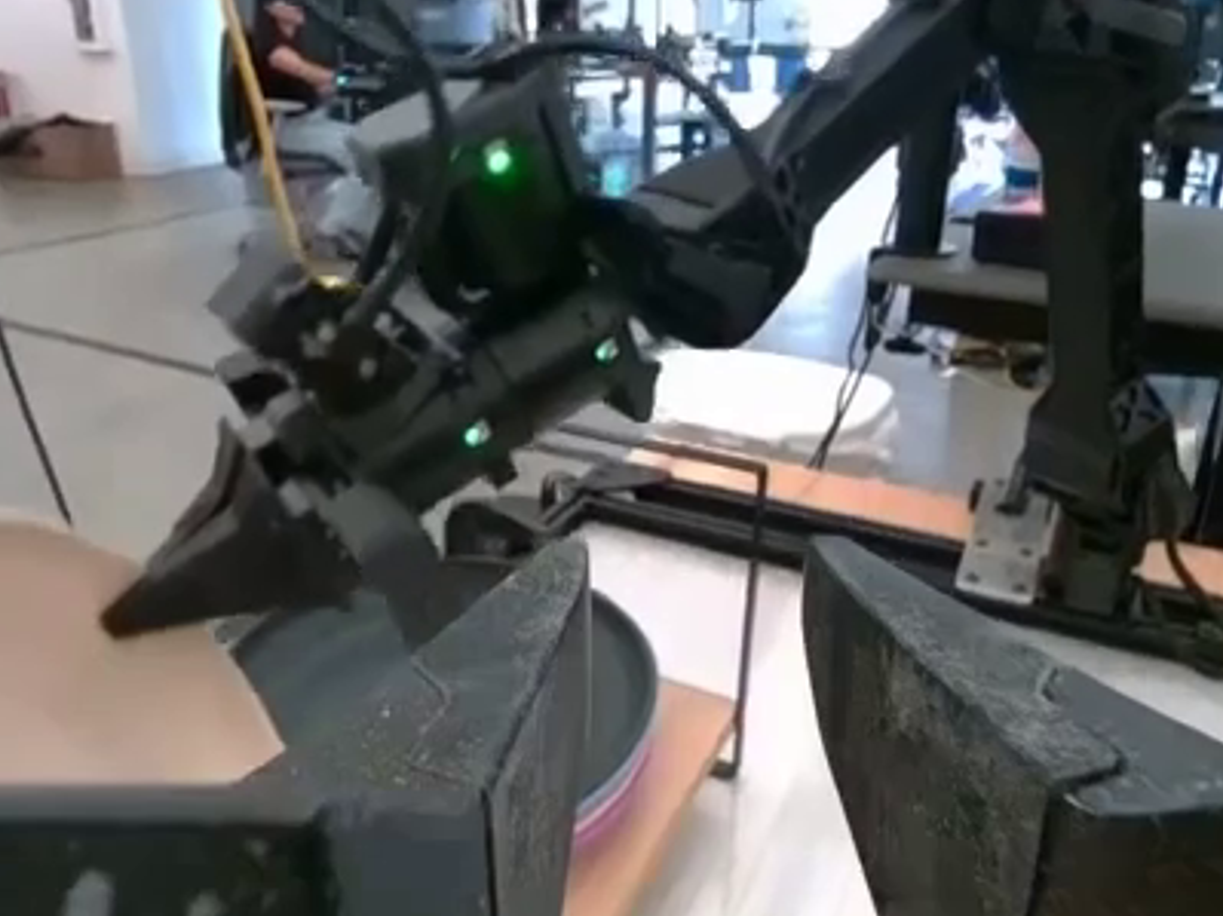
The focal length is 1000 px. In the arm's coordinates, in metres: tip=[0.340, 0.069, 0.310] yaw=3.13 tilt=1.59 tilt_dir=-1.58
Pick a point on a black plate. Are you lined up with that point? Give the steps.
Black plate: pixel (317, 660)
Going straight down, the gripper lands: below the image
Error right in the image ≈ -0.146 m
Error up in the image ≈ 0.305 m
Image right, in the arm's axes = (cos(yaw), sin(yaw)) = (cos(3.13), sin(3.13)) = (-1.000, 0.012)
Image up, in the arm's axes = (-sin(yaw), cos(yaw)) = (-0.012, -1.000)
Move = error right · image right + error up · image up = -0.146 · (-1.000, 0.012) + 0.305 · (-0.012, -1.000) = (0.142, -0.307) m
New position = tip + move = (0.340, 0.069) + (0.142, -0.307) = (0.482, -0.238) m
Distance to move = √(0.142² + (-0.307)²) = 0.338 m
Lined up (within 0.02 m)? 0.338 ≥ 0.02, so no
